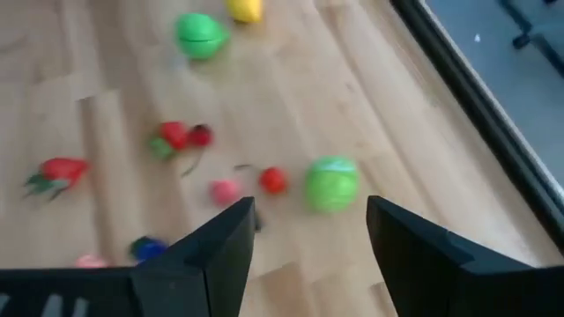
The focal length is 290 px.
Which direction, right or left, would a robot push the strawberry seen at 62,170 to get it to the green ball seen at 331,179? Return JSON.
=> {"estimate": "right"}
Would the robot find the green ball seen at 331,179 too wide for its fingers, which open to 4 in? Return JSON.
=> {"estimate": false}
